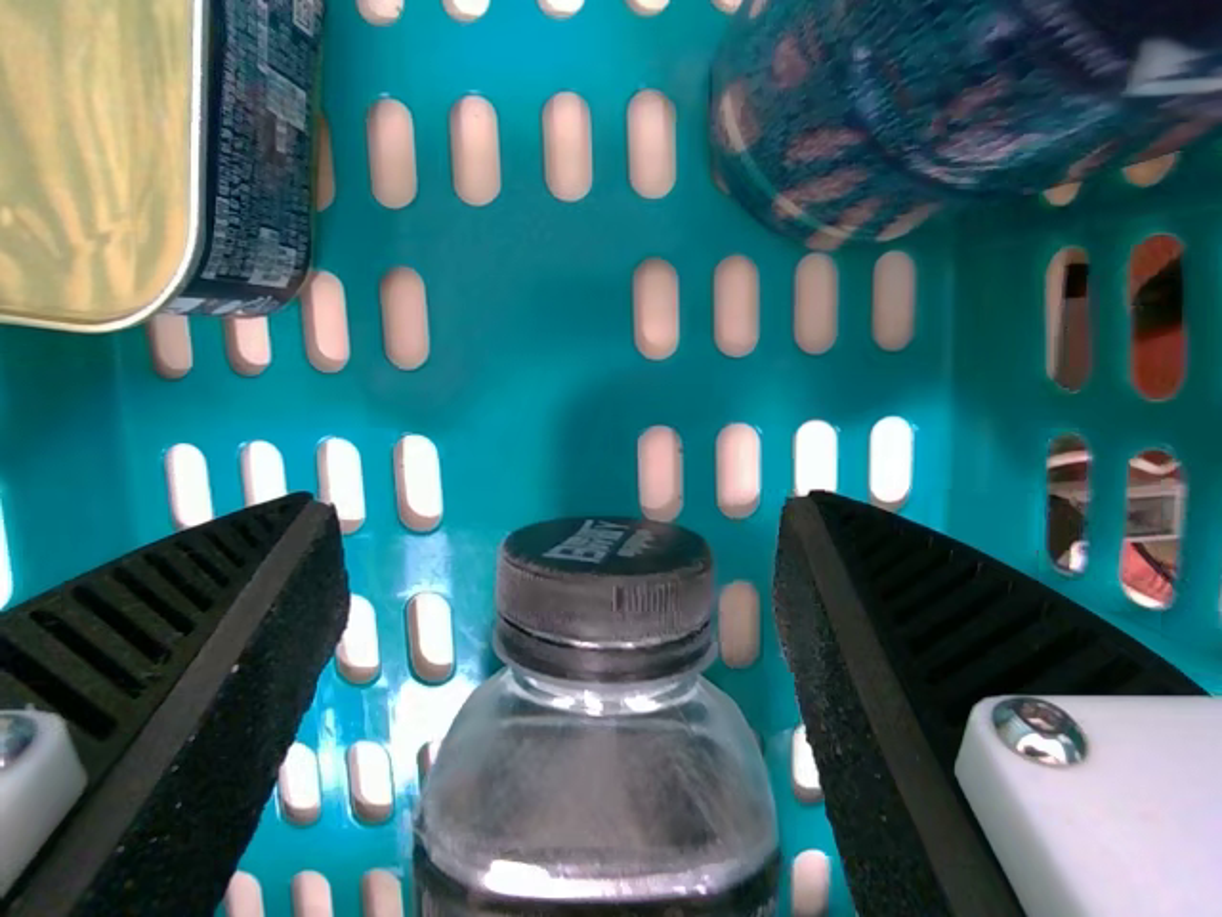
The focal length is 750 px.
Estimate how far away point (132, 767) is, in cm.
6.8
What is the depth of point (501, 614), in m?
0.129
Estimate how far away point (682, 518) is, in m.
0.174
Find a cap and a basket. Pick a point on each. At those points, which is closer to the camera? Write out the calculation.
Cap: pixel (604, 597), depth ≈ 11.9 cm
Basket: pixel (503, 362), depth ≈ 16.8 cm
Compare the depths: 11.9 < 16.8
Closer to the camera: cap
